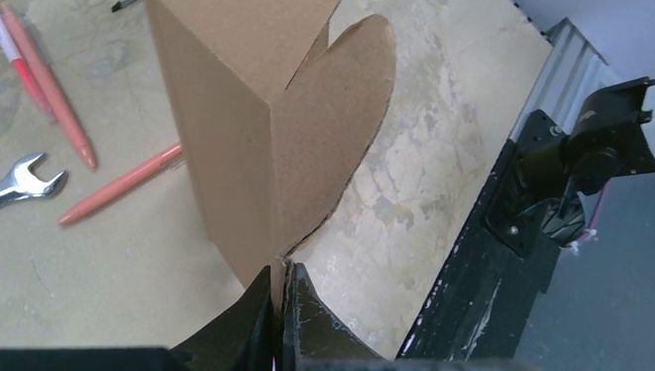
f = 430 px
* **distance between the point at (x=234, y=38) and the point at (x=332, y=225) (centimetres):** 28.1
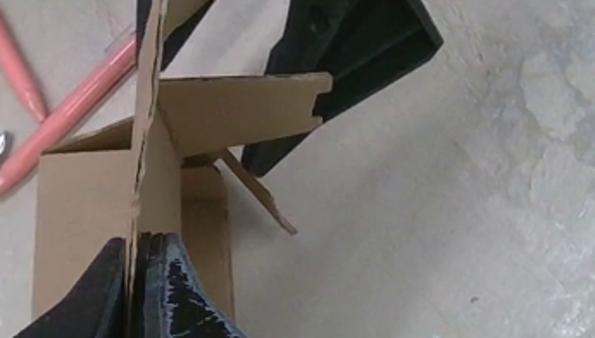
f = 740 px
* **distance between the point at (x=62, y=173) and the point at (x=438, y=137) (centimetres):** 18.6
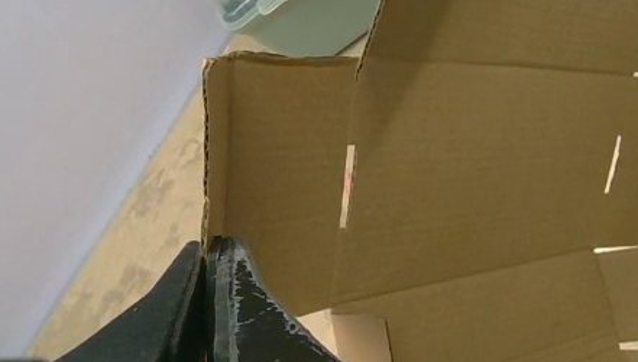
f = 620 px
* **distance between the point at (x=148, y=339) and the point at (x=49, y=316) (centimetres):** 70.2
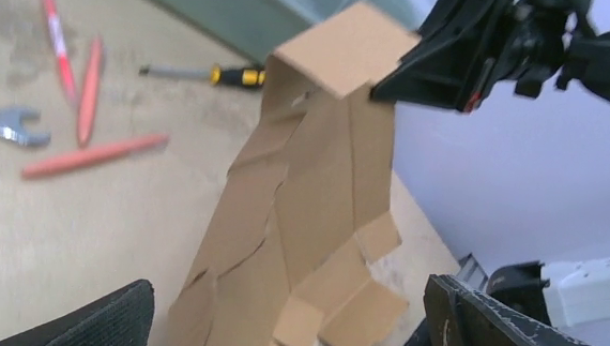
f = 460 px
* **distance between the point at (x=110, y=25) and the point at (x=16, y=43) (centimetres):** 11.9
